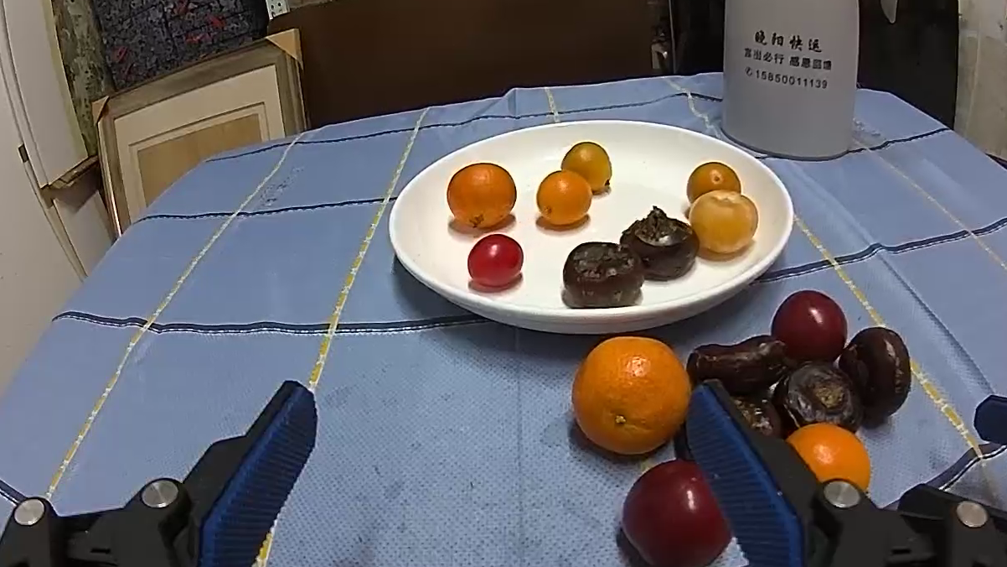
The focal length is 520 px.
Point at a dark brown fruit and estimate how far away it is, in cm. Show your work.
Position in the image: (663, 241)
Opposite edges: (642, 219), (686, 272)
Span in pixels = sqrt((686 - 642)^2 + (272 - 219)^2) = 69 px
Actual span: about 3.9 cm
Depth = focal length * actual span / span in pixels = 520 * 3.9 / 69 = 29.4 cm
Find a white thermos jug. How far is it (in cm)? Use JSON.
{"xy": [789, 53], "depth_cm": 37.0}
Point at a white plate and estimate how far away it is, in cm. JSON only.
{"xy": [654, 158], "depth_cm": 39.8}
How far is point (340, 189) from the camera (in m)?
0.46
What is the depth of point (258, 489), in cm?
8.1
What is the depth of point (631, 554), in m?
0.16
